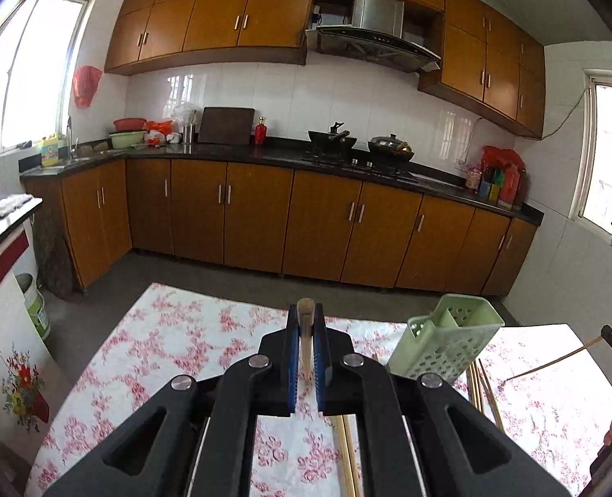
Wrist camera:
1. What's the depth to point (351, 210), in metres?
1.354 metres
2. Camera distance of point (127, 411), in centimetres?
19.1 centimetres
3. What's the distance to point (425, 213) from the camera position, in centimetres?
133.8 centimetres
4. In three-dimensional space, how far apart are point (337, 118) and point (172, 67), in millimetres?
1423 millimetres
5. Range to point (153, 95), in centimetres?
153.0 centimetres
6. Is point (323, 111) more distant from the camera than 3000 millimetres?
No
